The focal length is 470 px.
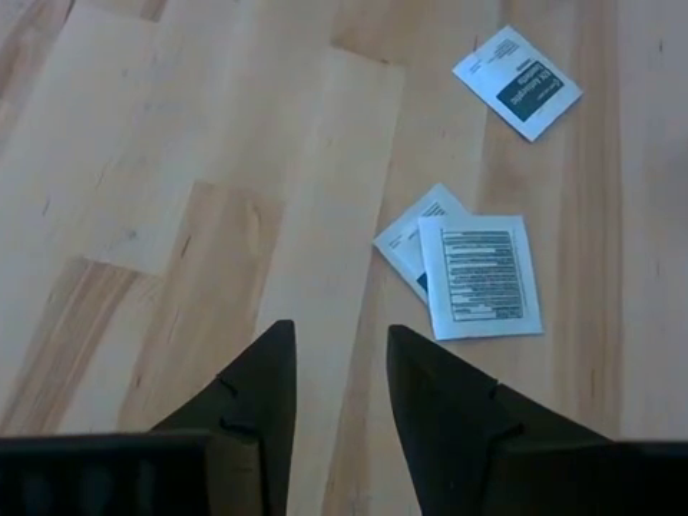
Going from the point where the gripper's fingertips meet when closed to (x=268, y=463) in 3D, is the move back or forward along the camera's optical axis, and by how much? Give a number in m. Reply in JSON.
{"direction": "back", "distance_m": 0.043}

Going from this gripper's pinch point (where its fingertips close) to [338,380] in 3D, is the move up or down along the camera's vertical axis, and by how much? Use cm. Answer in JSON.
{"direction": "down", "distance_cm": 3.2}

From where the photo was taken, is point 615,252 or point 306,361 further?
point 615,252

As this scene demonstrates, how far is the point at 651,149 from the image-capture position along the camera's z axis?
10.30 inches

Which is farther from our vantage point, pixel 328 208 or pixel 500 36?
pixel 500 36

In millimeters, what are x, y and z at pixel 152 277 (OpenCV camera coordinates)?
(-83, 8, 194)

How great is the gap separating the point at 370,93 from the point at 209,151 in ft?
0.287

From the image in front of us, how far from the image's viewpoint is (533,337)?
0.218 meters

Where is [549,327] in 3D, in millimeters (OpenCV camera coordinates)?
(94, 32, 221)

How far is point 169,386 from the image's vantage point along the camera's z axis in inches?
7.22

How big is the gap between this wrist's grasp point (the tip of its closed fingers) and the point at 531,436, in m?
0.054

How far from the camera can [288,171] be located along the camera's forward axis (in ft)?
0.722

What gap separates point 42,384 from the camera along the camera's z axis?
6.86 inches

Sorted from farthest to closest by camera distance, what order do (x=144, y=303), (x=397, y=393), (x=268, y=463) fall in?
1. (x=144, y=303)
2. (x=397, y=393)
3. (x=268, y=463)

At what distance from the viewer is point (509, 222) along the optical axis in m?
0.231

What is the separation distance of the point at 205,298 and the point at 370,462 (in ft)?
0.317

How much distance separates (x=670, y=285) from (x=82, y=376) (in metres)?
0.274

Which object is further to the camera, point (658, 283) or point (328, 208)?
point (658, 283)

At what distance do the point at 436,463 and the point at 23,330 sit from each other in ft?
0.582

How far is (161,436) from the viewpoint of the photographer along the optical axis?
0.035 meters

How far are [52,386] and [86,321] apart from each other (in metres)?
0.028

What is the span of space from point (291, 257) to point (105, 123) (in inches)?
4.29

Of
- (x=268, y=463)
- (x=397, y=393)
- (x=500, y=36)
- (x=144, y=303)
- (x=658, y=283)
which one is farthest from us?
(x=500, y=36)

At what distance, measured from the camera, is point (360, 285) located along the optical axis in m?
0.210

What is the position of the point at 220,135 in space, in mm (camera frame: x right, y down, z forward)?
(-60, -59, 219)

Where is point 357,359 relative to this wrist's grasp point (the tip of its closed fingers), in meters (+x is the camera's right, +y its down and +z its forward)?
(0.005, 0.023, 0.091)

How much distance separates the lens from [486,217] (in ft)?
0.754
